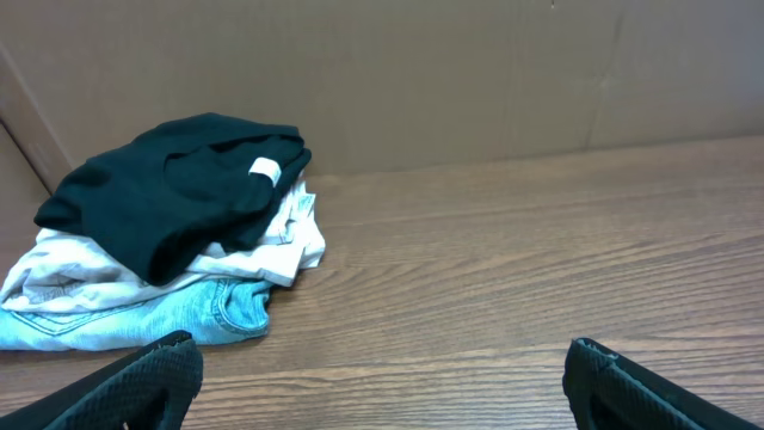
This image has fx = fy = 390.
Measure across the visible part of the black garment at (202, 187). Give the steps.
Real size ≈ 23.1 cm
Endpoints: (87, 235), (302, 147)
Size in pixels = sqrt((302 - 87)^2 + (235 - 147)^2) = 232 px
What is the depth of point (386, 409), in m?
0.27
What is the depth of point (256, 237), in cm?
36.1
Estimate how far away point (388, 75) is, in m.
0.54
